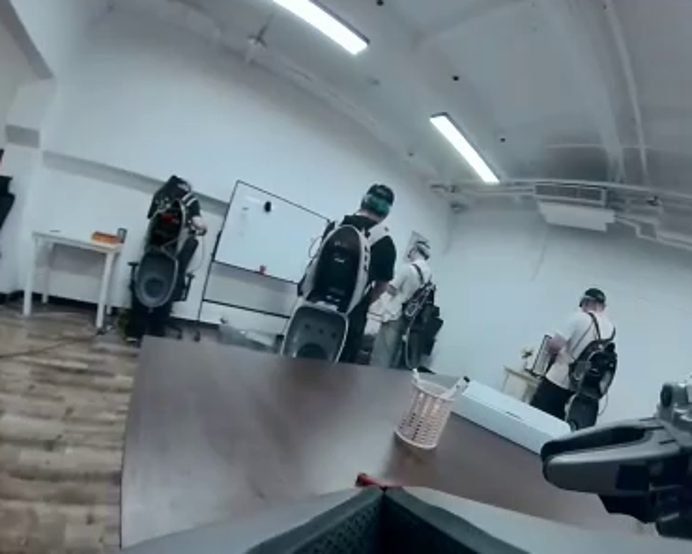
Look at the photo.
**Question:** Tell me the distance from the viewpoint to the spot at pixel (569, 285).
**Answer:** 10.6 ft

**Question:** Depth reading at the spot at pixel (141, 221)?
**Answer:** 9.1 ft

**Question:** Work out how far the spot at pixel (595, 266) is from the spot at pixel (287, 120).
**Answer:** 14.3 ft

